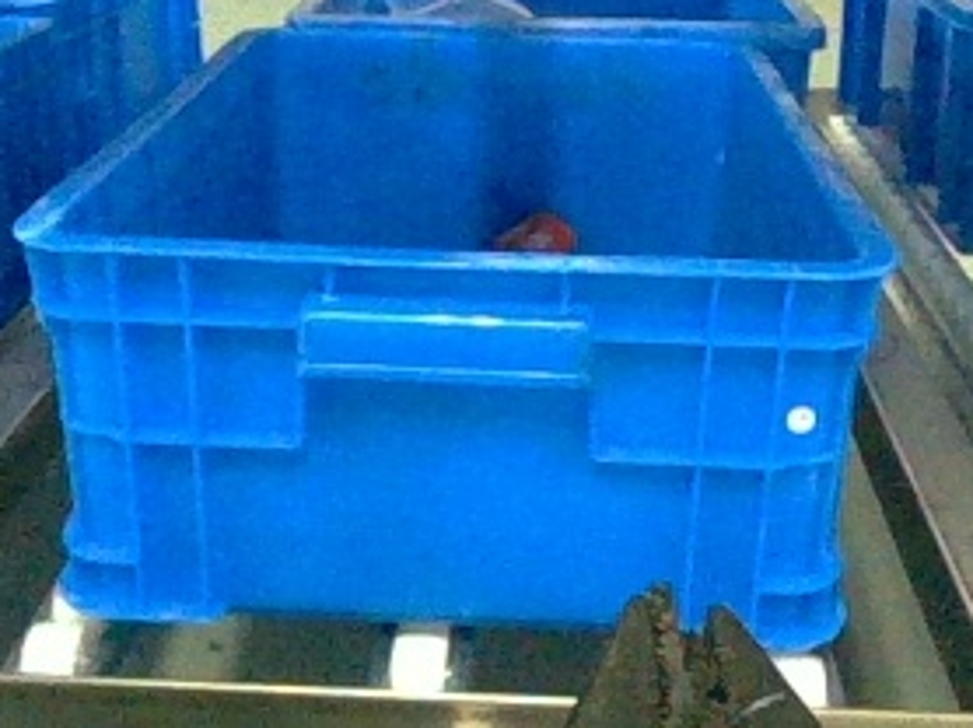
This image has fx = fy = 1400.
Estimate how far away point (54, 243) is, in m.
0.50
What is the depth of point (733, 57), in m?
0.87
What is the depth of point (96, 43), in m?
1.05
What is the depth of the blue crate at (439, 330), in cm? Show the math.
True size ≈ 29.9 cm
Endpoints: (43, 314), (861, 348)
Size in pixels = √((861 − 43)² + (348 − 314)²) = 819 px
Depth = focal length × true size / size in pixels = 1400 × 29.9 / 819 = 51.1 cm
